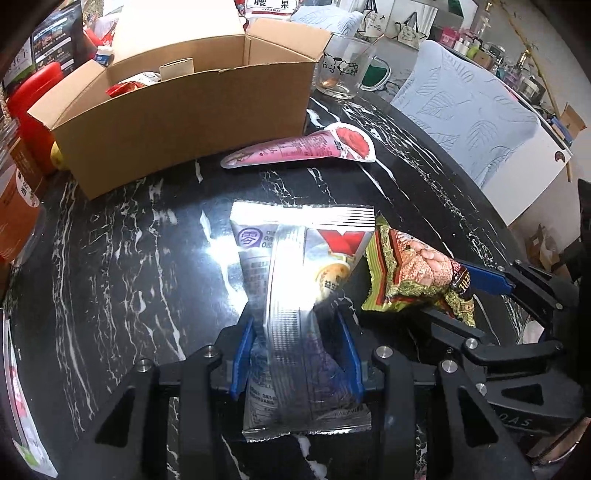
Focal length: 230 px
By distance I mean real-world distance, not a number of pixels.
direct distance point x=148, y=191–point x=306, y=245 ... 16.0cm
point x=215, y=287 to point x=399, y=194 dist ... 18.2cm
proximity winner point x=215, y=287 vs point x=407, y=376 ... point x=407, y=376
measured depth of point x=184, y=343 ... 11.2cm
